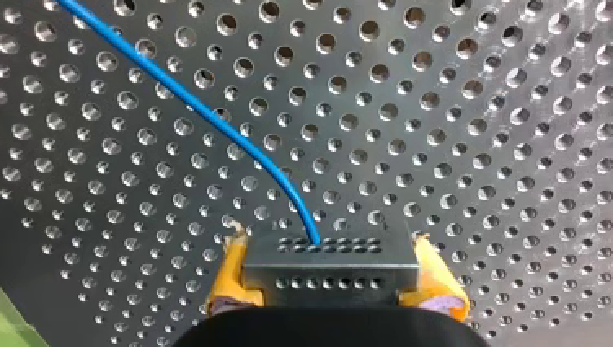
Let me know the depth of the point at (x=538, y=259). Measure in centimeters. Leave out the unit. 28.1
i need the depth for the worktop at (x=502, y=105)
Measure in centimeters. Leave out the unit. 23.5
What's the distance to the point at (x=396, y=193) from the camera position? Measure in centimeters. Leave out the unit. 26.2
